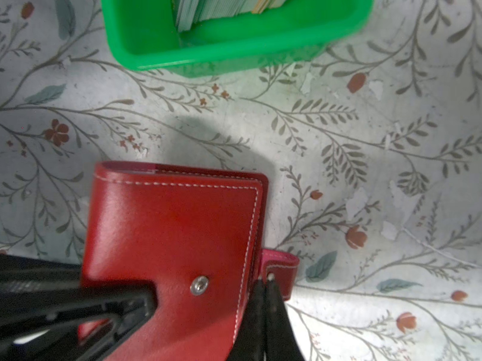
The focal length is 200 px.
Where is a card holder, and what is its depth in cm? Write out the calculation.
Location: (169, 238)
Endpoints: (83, 259), (296, 272)
Size in pixels = √((296 − 83)² + (272 − 259)²) = 213 px
Actual size ≈ 9.6 cm
Distance = focal length × actual size ÷ size in pixels = 200 × 9.6 ÷ 213 = 9.0 cm
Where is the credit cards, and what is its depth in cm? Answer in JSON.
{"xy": [213, 12], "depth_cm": 10.1}
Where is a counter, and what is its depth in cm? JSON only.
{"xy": [394, 140], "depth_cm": 10.9}
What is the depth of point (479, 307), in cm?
11.5
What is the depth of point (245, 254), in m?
0.102
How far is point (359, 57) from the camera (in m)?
0.106
